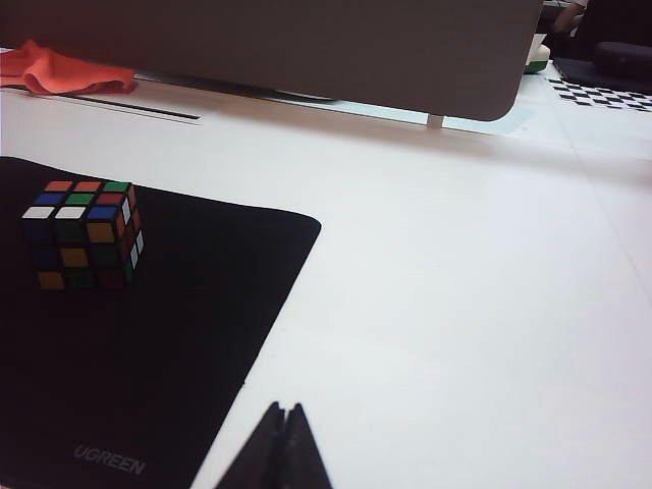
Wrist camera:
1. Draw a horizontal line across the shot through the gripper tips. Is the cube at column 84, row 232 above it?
yes
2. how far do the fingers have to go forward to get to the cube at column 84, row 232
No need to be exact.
0.19 m
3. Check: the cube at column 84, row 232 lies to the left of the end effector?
yes
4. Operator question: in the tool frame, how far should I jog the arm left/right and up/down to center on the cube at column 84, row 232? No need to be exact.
left by 0.15 m, down by 0.07 m
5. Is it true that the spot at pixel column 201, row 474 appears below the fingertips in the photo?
yes
